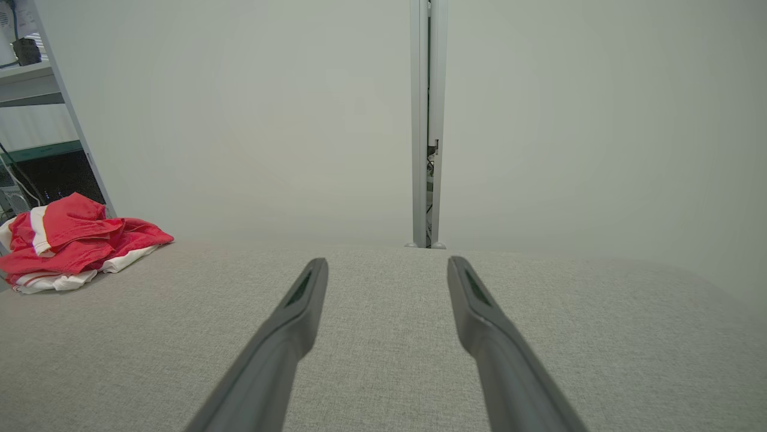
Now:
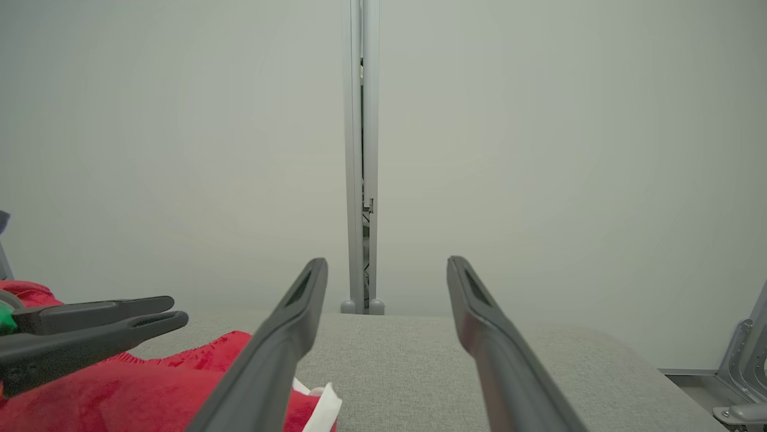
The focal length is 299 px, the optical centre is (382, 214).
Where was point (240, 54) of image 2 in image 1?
[304, 4]
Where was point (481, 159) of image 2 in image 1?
[553, 97]
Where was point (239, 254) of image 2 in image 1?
[310, 203]
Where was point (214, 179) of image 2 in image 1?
[285, 132]
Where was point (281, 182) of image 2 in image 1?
[346, 132]
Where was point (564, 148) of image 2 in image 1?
[648, 80]
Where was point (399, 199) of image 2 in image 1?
[463, 144]
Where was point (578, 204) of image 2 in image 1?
[661, 143]
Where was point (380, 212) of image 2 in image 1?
[443, 159]
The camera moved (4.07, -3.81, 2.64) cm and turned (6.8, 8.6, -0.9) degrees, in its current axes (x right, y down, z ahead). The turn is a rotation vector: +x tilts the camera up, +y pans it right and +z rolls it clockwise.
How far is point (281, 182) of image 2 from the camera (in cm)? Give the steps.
In image 1: (346, 132)
Lens distortion: small
With the camera's turn undone = (346, 132) rotated by (-6.8, -8.6, 0.9) degrees = (302, 166)
Shift in x = 302 - 281 = 21 px
Pixels from centre = 302 - 382 = -80 px
Depth = (focal length * move right - pixels from centre * move ahead) / shift = (299 * 4.07 - (-80) * 2.64) / 21 = (1216.93 - (-211.2)) / 21 = 1428.13 / 21 = 68.0 cm
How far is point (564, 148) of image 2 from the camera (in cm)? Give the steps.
In image 1: (648, 80)
Lens distortion: too large to triangulate
Estimated depth ~ 61.5 cm
